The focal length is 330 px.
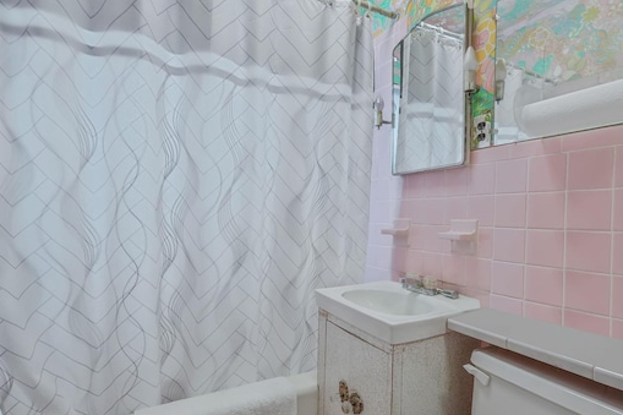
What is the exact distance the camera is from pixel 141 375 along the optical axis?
3.65ft

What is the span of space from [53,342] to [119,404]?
0.29 metres

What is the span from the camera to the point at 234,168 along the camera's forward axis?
124 cm

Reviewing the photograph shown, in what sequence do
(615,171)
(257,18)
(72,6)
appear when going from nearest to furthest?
(615,171) → (72,6) → (257,18)

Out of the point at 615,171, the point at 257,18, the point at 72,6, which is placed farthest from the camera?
the point at 257,18

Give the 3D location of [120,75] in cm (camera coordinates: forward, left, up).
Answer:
(111, 60, 42)

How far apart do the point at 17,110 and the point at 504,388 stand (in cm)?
150

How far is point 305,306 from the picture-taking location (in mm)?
1368

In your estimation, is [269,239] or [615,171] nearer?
[615,171]

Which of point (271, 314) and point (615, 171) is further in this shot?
point (271, 314)

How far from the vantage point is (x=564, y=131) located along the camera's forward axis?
31.6 inches

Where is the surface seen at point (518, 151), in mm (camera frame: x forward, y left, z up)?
(974, -650, 175)

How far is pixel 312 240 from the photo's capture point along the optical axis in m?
1.38

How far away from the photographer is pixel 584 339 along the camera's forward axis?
702 mm

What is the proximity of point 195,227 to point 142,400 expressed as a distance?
23.6 inches

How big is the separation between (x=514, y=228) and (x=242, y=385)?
3.65ft

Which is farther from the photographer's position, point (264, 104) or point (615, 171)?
point (264, 104)

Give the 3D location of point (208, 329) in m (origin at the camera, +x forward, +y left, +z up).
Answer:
(1.21, 0.37, -0.45)

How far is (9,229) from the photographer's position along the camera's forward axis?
1.00 m

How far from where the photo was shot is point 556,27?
890 mm

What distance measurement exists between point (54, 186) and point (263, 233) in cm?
64

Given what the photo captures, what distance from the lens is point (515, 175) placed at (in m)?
0.97

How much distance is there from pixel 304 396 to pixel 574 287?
3.20ft
